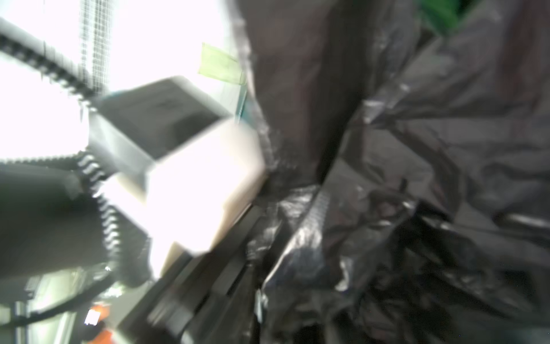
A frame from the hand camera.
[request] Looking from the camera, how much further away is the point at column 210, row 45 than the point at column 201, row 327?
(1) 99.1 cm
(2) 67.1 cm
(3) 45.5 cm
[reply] 3
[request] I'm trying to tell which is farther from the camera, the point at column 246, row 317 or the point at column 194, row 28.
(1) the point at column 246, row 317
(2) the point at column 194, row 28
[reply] 2
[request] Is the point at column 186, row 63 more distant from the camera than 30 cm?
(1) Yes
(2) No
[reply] 1
